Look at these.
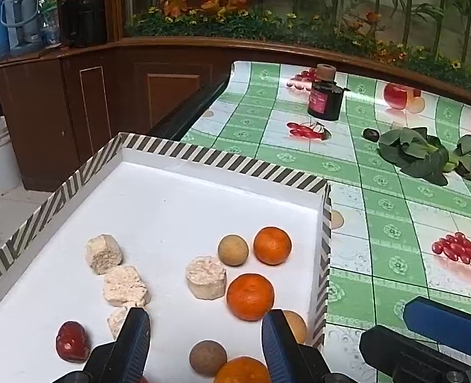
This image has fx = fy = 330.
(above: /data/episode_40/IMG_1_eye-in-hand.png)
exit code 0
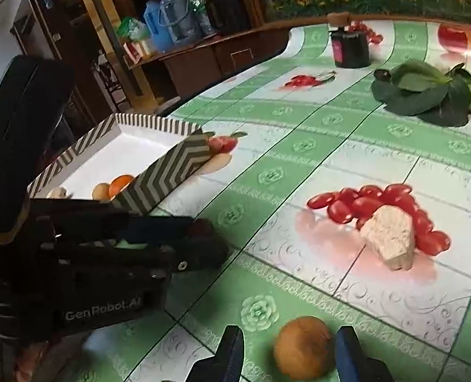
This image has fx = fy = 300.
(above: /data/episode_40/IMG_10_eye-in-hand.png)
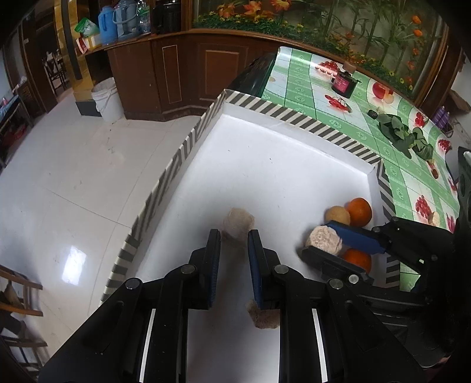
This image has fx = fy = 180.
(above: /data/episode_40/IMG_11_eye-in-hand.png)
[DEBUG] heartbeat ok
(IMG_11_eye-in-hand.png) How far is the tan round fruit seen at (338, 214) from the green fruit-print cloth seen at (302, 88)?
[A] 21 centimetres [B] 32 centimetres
B
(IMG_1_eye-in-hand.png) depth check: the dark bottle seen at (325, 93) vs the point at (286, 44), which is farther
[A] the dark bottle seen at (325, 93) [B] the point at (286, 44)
B
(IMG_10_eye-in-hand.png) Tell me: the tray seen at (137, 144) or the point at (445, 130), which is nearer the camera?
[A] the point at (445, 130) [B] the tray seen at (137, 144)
A
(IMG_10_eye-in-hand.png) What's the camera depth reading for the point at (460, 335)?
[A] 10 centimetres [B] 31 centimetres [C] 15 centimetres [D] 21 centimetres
A
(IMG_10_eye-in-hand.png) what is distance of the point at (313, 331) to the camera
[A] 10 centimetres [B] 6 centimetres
A
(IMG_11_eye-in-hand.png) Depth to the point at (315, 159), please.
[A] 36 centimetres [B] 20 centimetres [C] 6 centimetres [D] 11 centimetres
B
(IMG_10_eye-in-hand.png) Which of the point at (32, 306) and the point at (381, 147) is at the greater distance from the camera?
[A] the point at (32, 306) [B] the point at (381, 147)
B
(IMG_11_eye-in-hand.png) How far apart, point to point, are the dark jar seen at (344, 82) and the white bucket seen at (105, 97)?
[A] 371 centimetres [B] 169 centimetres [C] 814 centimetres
B
